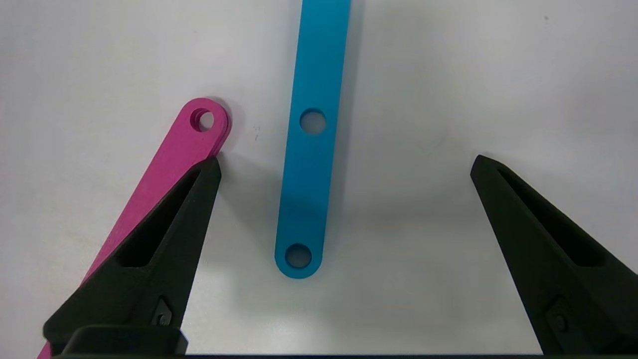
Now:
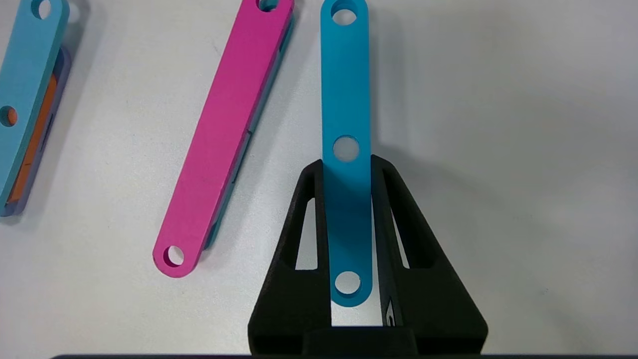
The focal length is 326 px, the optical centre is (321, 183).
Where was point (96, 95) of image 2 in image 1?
out of view
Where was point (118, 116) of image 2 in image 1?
out of view
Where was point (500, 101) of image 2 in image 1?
out of view
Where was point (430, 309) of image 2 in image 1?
on the gripper
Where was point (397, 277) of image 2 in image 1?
on the gripper
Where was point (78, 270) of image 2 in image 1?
out of view
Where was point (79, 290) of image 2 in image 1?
out of view
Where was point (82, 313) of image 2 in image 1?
out of view
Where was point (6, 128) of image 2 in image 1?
out of view
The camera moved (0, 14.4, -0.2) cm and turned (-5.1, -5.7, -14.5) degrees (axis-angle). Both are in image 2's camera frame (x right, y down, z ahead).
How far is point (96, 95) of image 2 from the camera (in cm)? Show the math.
Match in image 1: out of view, so can't triangulate
Depth ~ 15.0 cm
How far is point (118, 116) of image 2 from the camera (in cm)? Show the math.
Match in image 1: out of view, so can't triangulate
Depth ~ 14.9 cm
